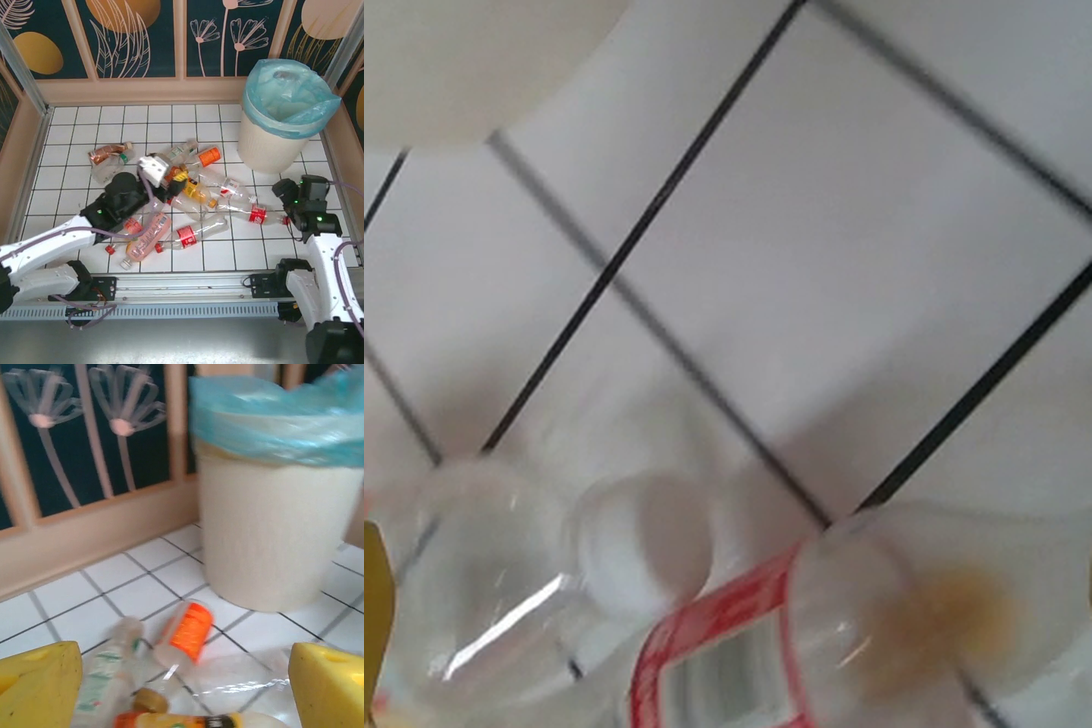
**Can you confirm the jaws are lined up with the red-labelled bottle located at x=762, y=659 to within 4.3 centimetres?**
no

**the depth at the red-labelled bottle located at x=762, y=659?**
about 16.3 centimetres

